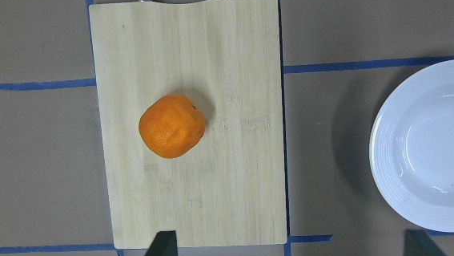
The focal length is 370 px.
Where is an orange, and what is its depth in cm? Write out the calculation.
Location: (173, 126)
Edges: (149, 149), (193, 104)
Size in pixels = sqrt((193 - 149)**2 + (149 - 104)**2) = 63 px
Actual size ~ 7.1 cm
Depth = focal length * actual size / size in pixels = 370 * 7.1 / 63 = 41.7 cm
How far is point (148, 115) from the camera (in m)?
0.425
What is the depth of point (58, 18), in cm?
48.1
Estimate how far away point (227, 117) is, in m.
0.483
